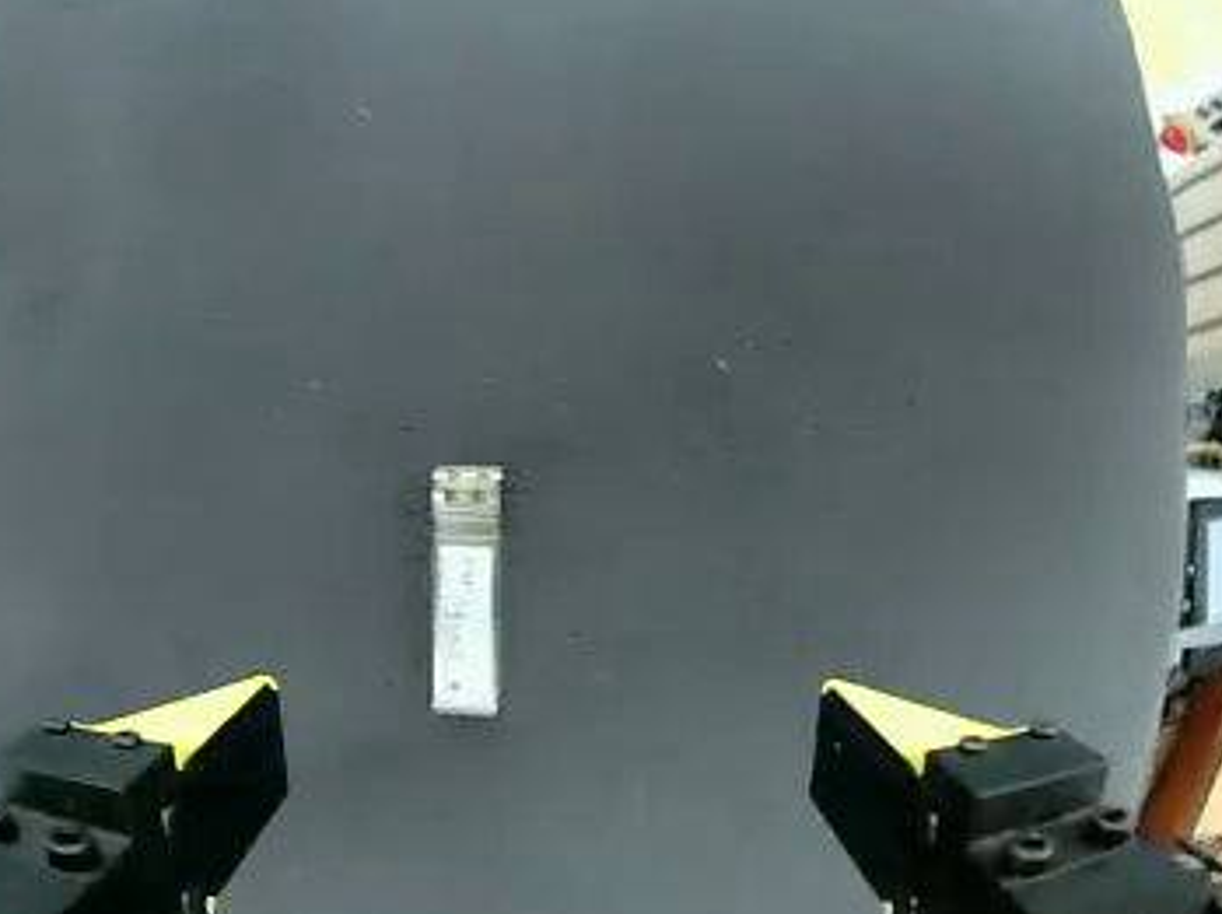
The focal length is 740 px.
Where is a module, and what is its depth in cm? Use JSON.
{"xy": [460, 590], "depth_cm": 15.6}
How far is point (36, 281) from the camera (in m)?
0.180
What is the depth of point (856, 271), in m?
0.166
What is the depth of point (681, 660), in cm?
15.7
